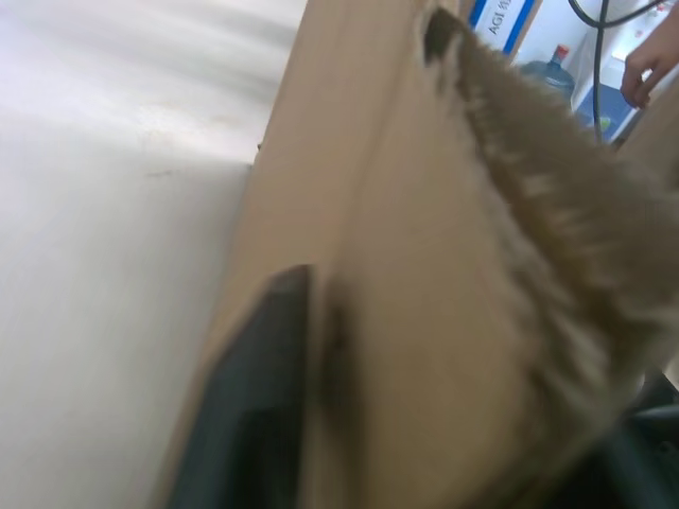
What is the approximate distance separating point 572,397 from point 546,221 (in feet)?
0.083

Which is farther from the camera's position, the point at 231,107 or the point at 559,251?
the point at 231,107

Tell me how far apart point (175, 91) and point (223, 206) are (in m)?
0.119

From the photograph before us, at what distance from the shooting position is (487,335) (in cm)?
6.2

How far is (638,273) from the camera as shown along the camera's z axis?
0.058 m

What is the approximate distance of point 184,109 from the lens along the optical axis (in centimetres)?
26.6

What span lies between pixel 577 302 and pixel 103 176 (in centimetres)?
22.0

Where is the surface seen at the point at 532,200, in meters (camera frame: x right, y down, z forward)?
(0.029, -0.009, 0.064)

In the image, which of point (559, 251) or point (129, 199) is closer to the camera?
point (559, 251)

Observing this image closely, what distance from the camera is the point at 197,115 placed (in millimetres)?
264

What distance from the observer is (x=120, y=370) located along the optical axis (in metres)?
0.144

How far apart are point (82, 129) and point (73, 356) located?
147mm

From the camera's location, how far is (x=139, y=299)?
16.6 centimetres

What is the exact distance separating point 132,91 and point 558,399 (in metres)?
0.295

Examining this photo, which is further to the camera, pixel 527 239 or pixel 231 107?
pixel 231 107

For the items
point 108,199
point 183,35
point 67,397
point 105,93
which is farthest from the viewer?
point 183,35

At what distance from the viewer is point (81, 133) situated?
230 millimetres

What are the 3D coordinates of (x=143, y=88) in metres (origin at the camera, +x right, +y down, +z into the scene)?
(-0.128, -0.111, 0.274)

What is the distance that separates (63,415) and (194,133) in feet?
0.568

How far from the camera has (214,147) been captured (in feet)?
0.802

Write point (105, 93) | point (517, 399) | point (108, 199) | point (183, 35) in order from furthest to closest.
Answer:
point (183, 35) → point (105, 93) → point (108, 199) → point (517, 399)

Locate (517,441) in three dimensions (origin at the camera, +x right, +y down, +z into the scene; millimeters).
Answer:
(24, 25, 56)

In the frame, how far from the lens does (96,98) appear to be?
25.5cm
